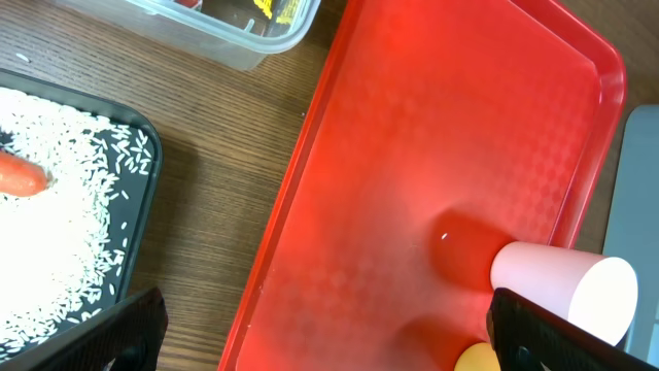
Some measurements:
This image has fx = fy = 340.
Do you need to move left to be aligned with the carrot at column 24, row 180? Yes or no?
yes
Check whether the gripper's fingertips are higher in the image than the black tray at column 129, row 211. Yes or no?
No.
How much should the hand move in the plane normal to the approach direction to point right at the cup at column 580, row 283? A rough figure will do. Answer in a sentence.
Go 7 inches to the right and 4 inches down.
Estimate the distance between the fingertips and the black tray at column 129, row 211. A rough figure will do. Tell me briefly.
Estimated at 7 inches.
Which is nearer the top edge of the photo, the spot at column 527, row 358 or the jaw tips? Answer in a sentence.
The jaw tips are closer to the top edge than the spot at column 527, row 358.
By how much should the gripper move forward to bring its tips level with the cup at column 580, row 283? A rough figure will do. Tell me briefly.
4 inches in the pointing direction.
